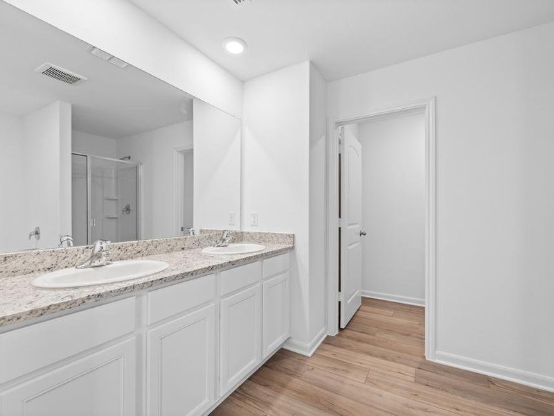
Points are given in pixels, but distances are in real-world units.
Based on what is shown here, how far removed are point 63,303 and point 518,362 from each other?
267cm

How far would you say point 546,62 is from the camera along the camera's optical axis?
1801 mm

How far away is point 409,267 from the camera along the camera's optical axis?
343 centimetres

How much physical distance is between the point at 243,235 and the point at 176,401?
1.41 m

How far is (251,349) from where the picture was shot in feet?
5.95

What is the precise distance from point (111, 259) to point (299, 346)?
1.57 metres

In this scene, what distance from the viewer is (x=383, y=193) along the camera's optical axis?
3617 millimetres

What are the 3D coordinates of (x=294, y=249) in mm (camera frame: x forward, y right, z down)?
(2291, 149, 347)

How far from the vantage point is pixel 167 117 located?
6.58ft

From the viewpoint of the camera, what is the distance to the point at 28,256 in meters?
1.31

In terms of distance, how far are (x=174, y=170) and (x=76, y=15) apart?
39.0 inches

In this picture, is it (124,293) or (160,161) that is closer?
(124,293)

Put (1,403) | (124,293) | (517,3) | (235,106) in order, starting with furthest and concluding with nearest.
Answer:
(235,106), (517,3), (124,293), (1,403)

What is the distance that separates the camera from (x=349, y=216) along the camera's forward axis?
2.80 m

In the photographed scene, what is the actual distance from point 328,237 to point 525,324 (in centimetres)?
151

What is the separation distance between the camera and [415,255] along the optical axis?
11.1 ft

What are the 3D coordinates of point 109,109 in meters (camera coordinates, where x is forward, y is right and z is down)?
(1.69, -1.03, -0.60)

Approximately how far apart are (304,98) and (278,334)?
191cm

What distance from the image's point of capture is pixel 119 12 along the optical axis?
1.60 meters

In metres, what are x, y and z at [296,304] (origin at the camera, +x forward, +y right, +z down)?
(2.28, 0.17, 0.80)

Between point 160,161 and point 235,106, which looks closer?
point 160,161

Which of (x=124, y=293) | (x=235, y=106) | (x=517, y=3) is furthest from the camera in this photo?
(x=235, y=106)

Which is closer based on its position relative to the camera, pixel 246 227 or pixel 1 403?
pixel 1 403
